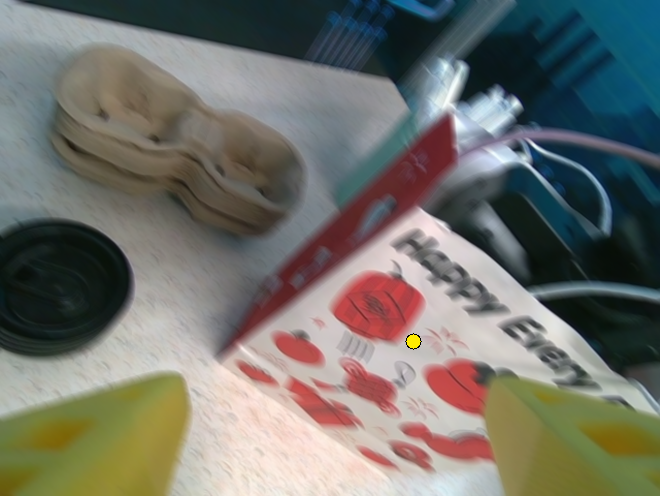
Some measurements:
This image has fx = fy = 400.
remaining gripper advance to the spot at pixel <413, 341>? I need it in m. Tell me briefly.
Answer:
0.119 metres or so.
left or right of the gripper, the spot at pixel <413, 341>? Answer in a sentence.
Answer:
For the spot at pixel <413, 341>, it's right.
